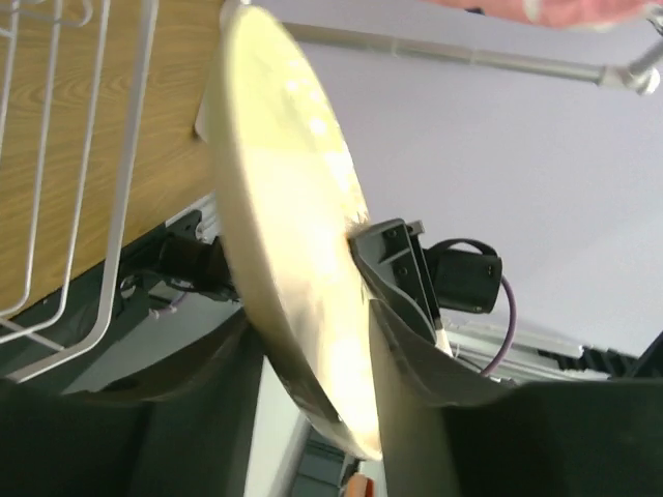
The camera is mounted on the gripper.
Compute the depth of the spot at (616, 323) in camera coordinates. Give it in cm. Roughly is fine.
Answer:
84 cm
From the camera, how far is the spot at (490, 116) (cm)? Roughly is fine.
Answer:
69 cm
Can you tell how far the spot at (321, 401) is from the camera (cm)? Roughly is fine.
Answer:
13 cm
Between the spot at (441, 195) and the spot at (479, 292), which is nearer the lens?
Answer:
the spot at (479, 292)
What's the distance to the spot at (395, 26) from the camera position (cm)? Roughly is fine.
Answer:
67 cm
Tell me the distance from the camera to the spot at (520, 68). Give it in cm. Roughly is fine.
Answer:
54 cm
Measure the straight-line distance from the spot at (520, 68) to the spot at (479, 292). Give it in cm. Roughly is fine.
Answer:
35 cm
